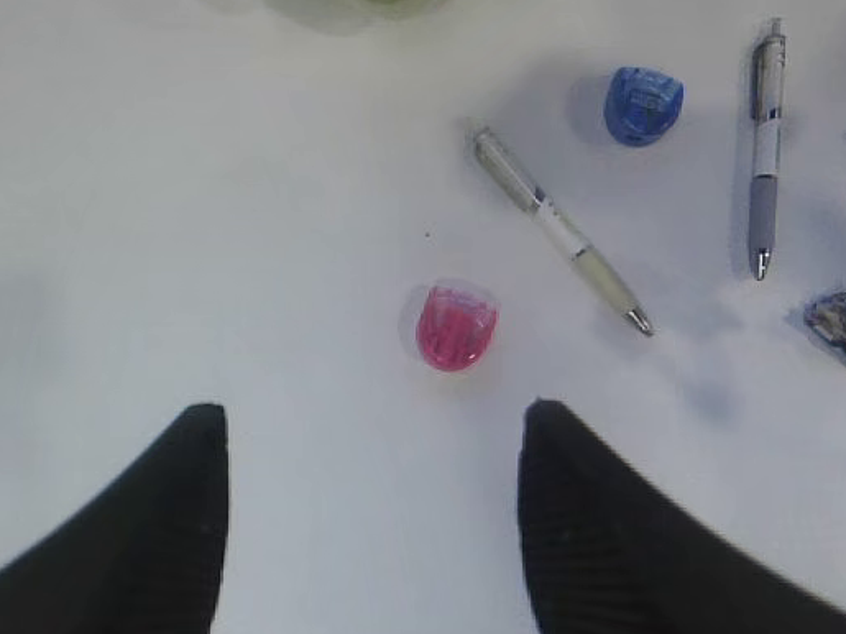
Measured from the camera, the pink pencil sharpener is 0.411 m away.
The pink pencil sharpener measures 0.037 m across.
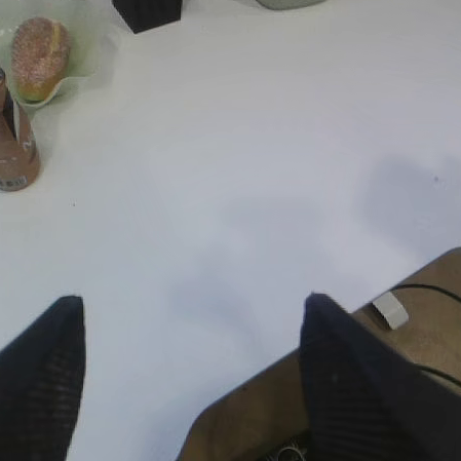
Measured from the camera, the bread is 0.557 m away.
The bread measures 0.060 m across.
